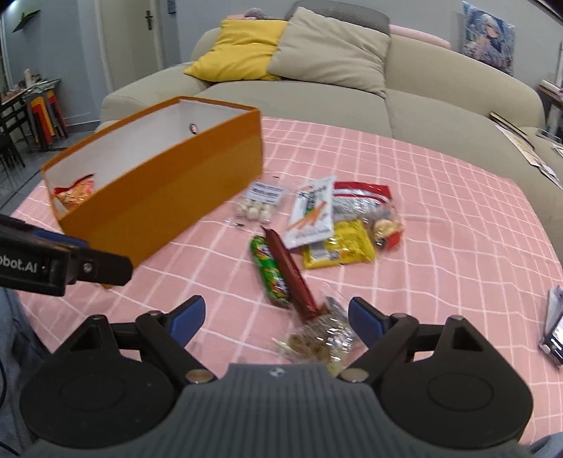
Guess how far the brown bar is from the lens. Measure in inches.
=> 9.9 in.
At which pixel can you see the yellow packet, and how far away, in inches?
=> (339, 246), 11.4 in
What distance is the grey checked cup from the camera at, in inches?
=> No grey checked cup in view.
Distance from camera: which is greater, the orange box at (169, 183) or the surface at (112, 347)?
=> The orange box at (169, 183).
